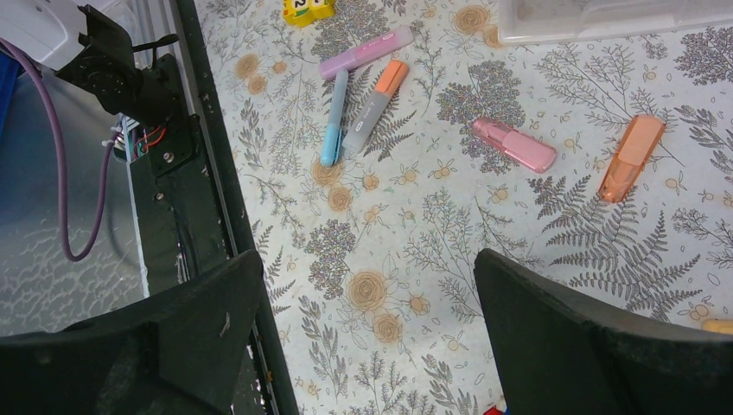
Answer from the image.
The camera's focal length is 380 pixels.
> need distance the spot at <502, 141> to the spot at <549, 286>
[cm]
29 centimetres
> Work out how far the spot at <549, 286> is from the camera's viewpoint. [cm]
10 centimetres
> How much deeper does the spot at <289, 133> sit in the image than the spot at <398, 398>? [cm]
12 centimetres
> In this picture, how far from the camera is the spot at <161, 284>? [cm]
46 centimetres
